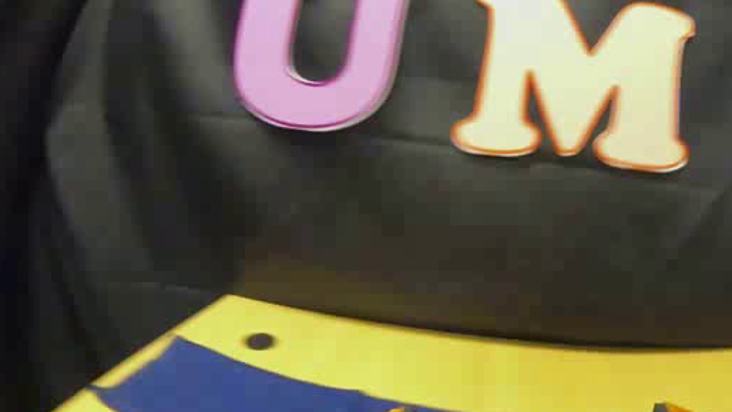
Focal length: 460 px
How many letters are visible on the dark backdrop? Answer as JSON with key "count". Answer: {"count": 2}
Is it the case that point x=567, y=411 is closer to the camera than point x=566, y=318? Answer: Yes.
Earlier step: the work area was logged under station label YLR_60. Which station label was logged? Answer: YLR_60
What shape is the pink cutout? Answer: It is shaped like a letter U.
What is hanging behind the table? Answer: Black fabric with letters on it
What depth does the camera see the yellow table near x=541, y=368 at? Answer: 0.532 m.
